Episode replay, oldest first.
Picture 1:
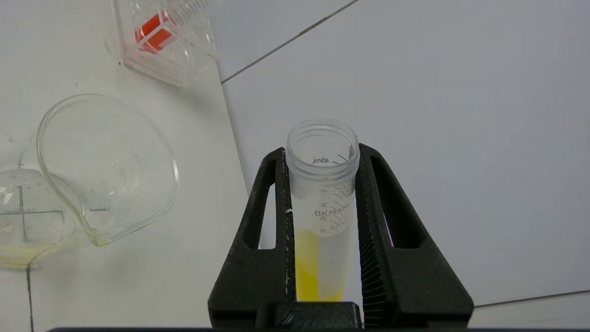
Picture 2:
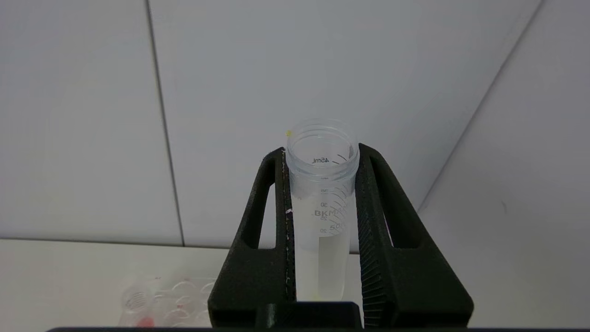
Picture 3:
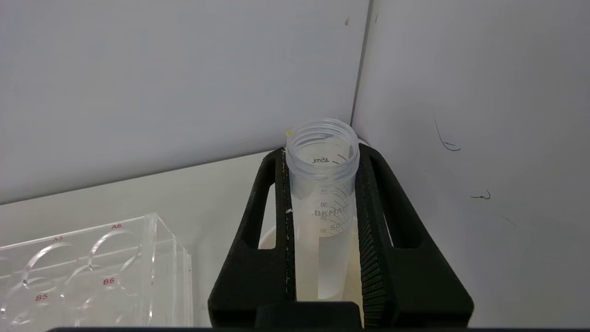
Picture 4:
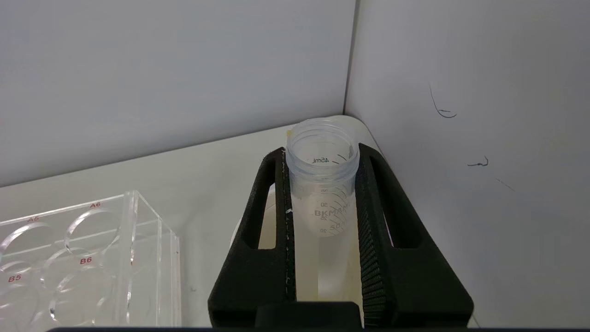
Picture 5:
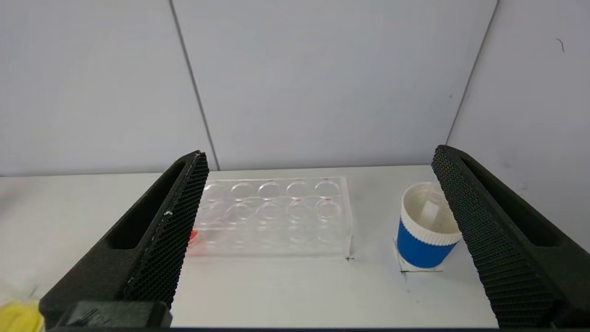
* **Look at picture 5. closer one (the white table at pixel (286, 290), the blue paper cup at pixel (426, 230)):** The blue paper cup
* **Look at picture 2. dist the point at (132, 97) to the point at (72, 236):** 30.4 centimetres
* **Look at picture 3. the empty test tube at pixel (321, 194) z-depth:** 14.7 centimetres
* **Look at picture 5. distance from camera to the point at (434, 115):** 47.2 centimetres
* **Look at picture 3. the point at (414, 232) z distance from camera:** 11.1 centimetres
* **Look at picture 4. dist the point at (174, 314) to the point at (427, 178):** 20.3 centimetres
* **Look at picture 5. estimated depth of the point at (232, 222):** 42.1 centimetres
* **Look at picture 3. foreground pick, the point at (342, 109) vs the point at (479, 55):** The point at (479, 55)
